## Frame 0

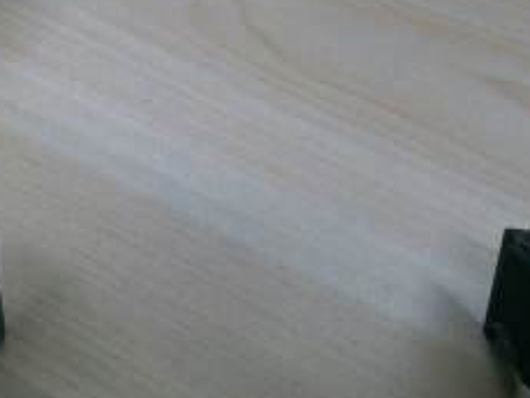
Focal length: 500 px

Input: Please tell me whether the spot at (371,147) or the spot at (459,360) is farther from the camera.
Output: The spot at (371,147).
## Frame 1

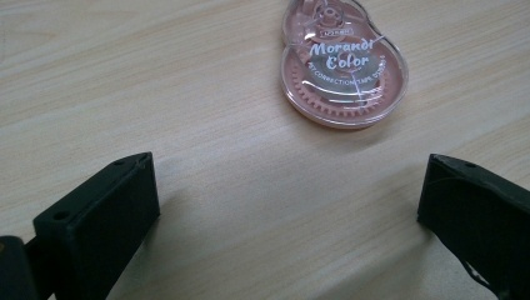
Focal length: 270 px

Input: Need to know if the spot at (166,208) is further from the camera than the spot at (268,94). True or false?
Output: False.
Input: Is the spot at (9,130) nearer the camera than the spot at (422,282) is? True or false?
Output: False.
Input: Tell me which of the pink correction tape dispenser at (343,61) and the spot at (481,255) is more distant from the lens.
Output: The pink correction tape dispenser at (343,61).
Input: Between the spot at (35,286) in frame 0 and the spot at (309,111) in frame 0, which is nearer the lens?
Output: The spot at (35,286) in frame 0.
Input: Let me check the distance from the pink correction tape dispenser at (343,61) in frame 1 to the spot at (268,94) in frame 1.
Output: About 3.4 centimetres.
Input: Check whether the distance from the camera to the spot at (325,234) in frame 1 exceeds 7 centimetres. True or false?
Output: True.
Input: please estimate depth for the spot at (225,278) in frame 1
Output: About 8.7 centimetres.
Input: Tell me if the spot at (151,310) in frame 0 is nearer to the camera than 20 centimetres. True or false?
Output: True.
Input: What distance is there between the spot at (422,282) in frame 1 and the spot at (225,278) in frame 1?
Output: About 6.3 centimetres.
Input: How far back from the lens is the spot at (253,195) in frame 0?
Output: About 11.1 centimetres.
